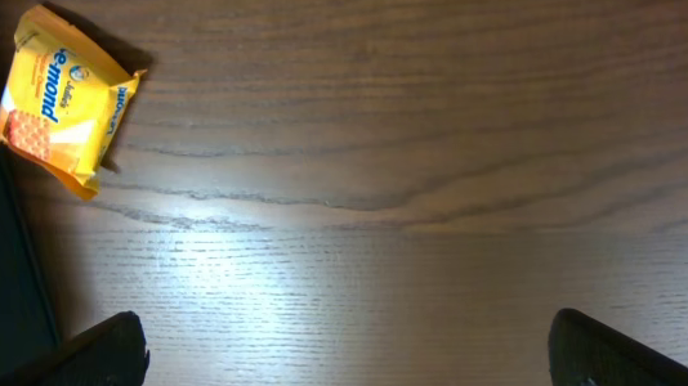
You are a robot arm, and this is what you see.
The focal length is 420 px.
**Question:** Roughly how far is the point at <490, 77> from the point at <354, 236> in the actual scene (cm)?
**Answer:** approx. 11.5 centimetres

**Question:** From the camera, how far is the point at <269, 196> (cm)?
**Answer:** approx. 24.3 centimetres

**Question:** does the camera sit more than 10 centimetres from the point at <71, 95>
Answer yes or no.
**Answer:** yes

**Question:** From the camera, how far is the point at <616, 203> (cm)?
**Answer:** approx. 23.8 centimetres

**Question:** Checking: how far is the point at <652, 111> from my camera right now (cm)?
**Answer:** approx. 21.9 centimetres

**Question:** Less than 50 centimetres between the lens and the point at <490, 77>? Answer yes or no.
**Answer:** yes

